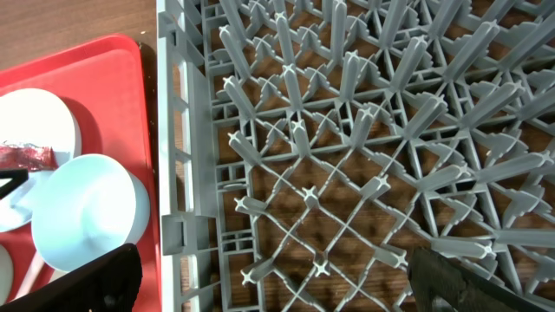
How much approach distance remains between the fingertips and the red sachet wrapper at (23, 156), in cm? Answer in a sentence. The gripper's remaining advance to be level with the red sachet wrapper at (23, 156) is 23.6 centimetres.
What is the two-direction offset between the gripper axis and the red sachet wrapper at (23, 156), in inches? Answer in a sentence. The sideways and vertical offset from the gripper's axis to the red sachet wrapper at (23, 156) is 12.2 inches left and 2.9 inches down.
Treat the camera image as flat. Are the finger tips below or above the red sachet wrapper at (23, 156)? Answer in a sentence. The finger tips appear below the red sachet wrapper at (23, 156) in the camera image.
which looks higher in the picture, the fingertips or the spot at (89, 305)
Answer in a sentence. In the picture, the fingertips appear higher than the spot at (89, 305).
